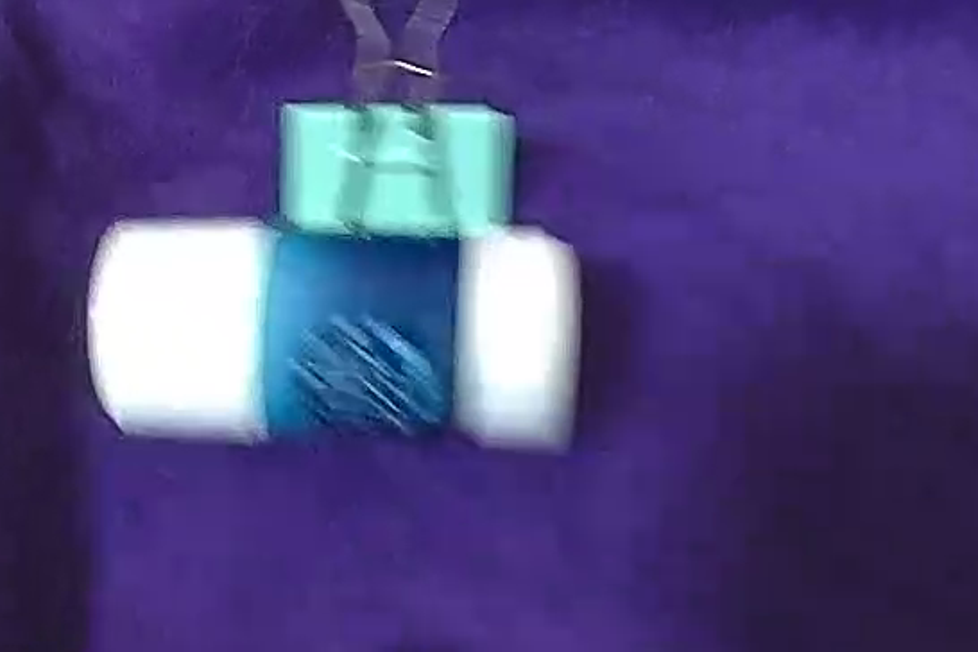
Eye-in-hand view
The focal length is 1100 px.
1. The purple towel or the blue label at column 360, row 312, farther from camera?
Of the purple towel and the blue label at column 360, row 312, the one farther from the camera is the purple towel.
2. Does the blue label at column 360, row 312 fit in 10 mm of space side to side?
No
